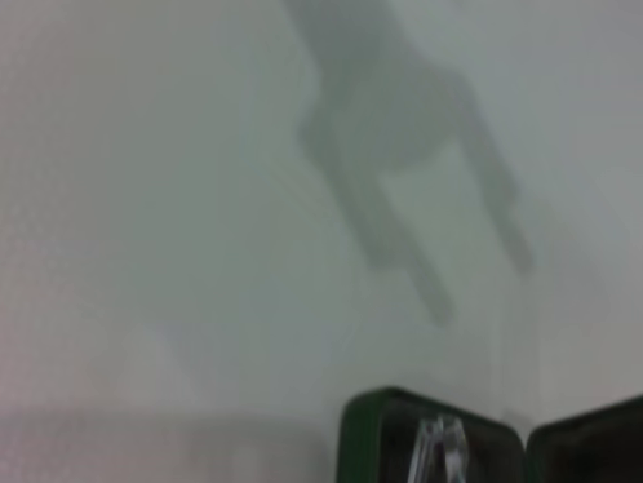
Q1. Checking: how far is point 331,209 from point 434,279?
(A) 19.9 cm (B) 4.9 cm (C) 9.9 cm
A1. (B) 4.9 cm

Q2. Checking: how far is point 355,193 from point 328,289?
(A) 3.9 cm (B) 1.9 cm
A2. (A) 3.9 cm

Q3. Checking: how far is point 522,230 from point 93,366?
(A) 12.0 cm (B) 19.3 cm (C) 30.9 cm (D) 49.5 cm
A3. (B) 19.3 cm

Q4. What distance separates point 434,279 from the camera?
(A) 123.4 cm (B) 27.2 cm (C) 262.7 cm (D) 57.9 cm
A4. (B) 27.2 cm

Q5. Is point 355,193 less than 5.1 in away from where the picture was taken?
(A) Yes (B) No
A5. (B) No

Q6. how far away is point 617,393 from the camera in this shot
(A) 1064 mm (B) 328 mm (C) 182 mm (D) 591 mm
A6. (B) 328 mm

